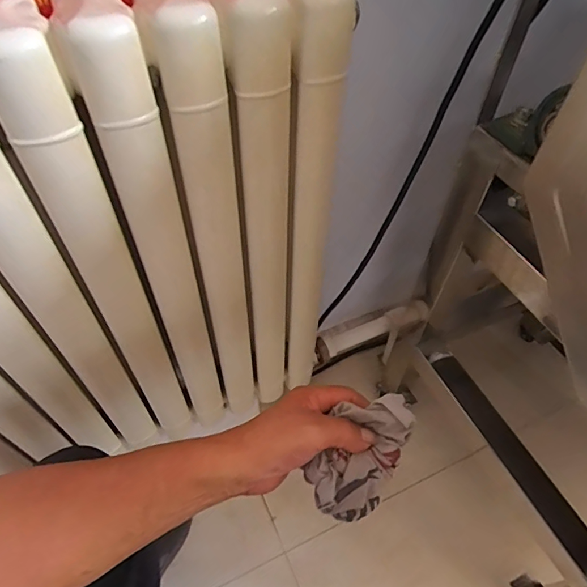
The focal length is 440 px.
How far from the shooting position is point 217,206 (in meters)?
0.45

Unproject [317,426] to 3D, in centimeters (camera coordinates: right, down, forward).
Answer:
(2.0, 11.0, 36.5)

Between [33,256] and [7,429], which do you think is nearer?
[33,256]

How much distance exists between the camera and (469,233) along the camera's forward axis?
788mm

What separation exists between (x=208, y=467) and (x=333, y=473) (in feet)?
0.34

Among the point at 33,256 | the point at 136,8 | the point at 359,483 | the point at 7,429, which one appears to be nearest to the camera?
the point at 136,8

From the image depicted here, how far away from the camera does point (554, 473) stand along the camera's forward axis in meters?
0.93

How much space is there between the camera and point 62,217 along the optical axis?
0.40 meters

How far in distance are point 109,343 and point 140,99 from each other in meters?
0.30

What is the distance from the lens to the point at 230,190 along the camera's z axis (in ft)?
1.43

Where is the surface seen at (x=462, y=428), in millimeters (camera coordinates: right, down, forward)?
(362, 289, 947)

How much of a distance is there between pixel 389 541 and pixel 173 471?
620mm

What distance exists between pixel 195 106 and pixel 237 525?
76.1cm

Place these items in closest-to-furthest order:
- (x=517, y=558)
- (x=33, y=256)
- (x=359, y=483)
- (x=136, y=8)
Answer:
(x=136, y=8) < (x=359, y=483) < (x=33, y=256) < (x=517, y=558)

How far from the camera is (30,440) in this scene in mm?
556

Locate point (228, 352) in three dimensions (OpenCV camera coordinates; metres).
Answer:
(-0.092, 0.082, 0.617)

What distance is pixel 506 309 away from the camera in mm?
844

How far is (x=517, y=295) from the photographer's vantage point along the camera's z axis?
80.9 centimetres

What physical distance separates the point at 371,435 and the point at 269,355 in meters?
0.30

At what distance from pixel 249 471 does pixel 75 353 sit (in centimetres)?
27.6

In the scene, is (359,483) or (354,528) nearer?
(359,483)

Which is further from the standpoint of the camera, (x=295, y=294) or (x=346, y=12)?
(x=295, y=294)

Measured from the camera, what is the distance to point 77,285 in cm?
46.9
